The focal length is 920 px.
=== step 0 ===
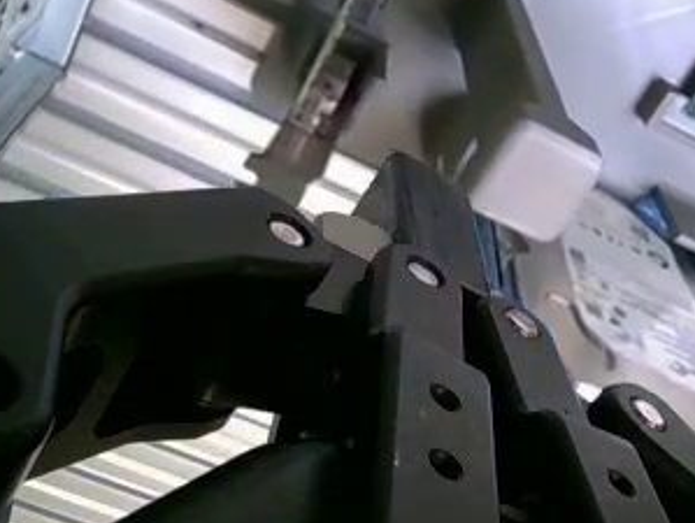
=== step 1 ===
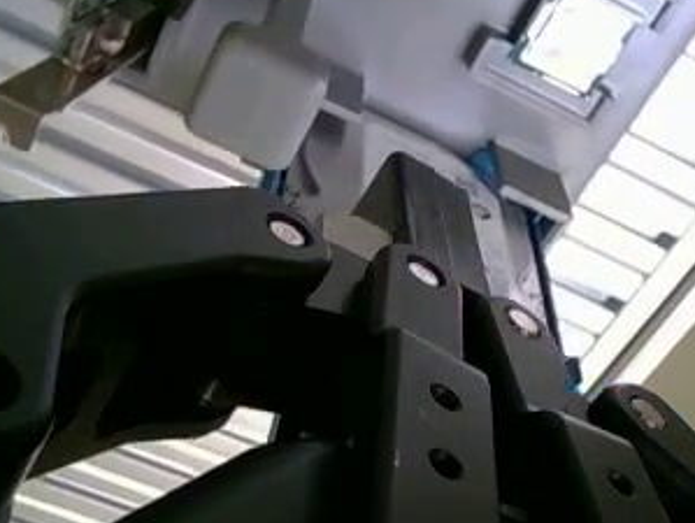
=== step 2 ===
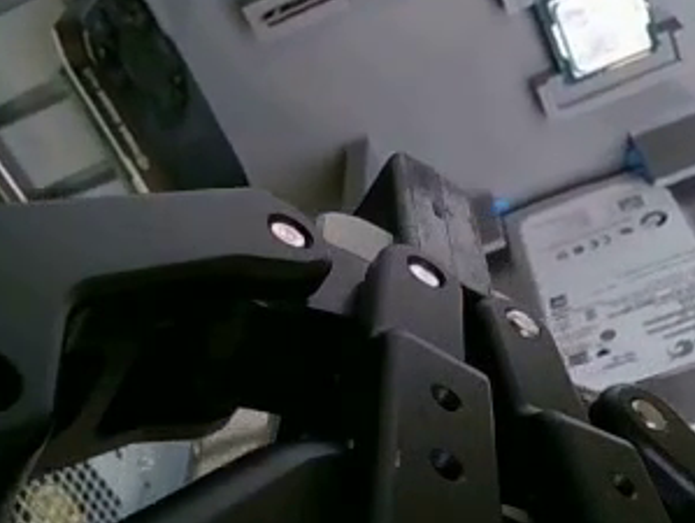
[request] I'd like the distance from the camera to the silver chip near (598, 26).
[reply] 0.328 metres.
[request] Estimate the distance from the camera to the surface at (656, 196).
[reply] 0.343 metres.
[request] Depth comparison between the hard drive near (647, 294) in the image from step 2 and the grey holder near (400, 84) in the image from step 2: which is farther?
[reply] The grey holder.
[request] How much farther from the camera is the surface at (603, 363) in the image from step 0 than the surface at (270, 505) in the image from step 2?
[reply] 0.197 metres.
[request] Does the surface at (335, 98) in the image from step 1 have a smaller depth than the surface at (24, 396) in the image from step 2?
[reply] Nope.
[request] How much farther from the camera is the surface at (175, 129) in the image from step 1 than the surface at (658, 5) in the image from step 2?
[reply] 0.052 metres.
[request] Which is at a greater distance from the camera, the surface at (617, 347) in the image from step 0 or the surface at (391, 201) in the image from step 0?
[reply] The surface at (617, 347) in the image from step 0.
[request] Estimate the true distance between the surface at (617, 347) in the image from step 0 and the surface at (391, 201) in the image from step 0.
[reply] 0.163 metres.
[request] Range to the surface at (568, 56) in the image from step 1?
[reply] 0.343 metres.
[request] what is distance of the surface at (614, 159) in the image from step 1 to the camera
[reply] 0.386 metres.
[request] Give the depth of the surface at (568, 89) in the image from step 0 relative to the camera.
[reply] 0.361 metres.
